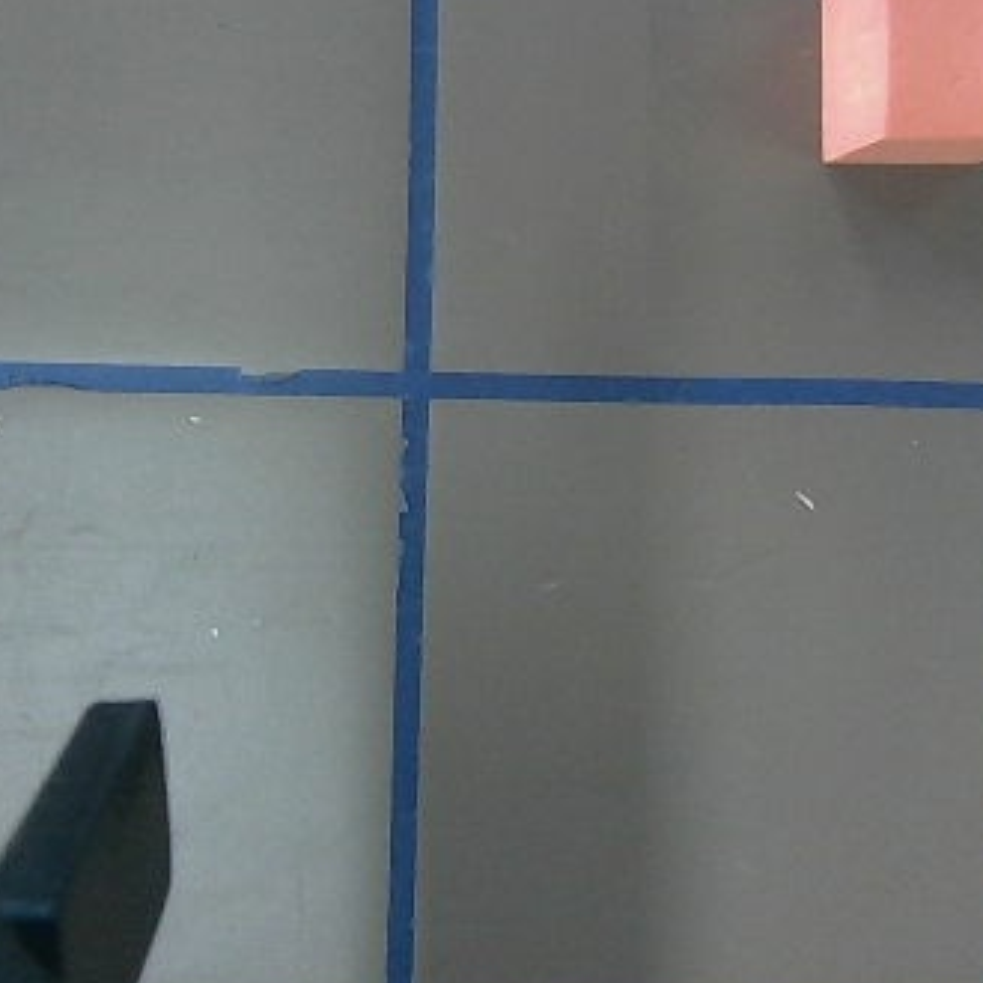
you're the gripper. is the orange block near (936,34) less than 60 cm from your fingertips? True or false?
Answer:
true
